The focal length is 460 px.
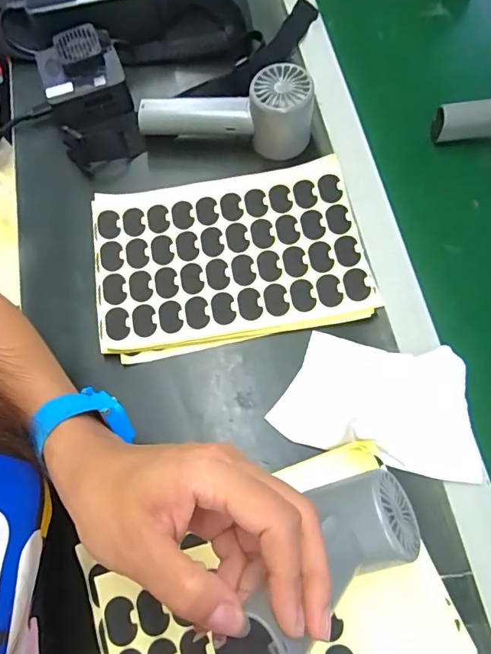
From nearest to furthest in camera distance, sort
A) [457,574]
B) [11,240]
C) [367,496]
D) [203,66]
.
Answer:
[367,496]
[457,574]
[203,66]
[11,240]

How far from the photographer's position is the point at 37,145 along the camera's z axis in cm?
47.9

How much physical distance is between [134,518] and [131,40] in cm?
52.0

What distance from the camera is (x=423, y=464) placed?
1.099 feet

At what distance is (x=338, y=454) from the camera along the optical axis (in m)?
0.335

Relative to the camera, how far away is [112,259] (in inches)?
15.88

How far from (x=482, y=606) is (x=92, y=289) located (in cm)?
37.4

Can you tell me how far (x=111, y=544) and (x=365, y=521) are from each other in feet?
0.474

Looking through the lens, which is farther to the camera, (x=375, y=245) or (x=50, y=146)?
(x=50, y=146)

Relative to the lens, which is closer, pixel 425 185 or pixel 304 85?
pixel 304 85

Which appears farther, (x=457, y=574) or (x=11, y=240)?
(x=11, y=240)

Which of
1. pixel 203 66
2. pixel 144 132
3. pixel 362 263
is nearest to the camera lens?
pixel 362 263

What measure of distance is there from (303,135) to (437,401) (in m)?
0.275

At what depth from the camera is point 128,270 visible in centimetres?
40.1

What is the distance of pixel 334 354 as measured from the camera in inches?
14.75

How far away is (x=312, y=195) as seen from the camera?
426mm

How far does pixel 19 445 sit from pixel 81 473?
4.1 centimetres

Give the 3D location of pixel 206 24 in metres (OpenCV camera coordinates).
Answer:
(-0.042, -0.308, 0.507)

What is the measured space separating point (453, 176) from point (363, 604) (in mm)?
382

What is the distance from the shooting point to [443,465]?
0.335m

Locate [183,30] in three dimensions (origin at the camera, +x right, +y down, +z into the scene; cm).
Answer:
(-6.8, -30.7, 51.5)

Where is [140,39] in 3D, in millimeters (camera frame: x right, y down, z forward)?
(-115, -305, 524)

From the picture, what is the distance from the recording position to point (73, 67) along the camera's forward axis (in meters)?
0.457
